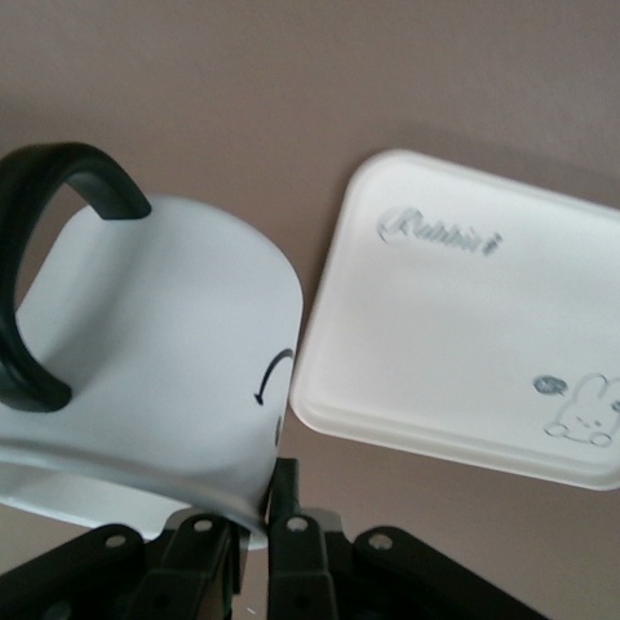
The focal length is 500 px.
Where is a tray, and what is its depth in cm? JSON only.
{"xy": [505, 326], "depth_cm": 37.5}
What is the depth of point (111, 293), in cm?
13.7
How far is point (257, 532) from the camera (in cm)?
13.4
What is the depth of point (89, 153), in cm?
11.6
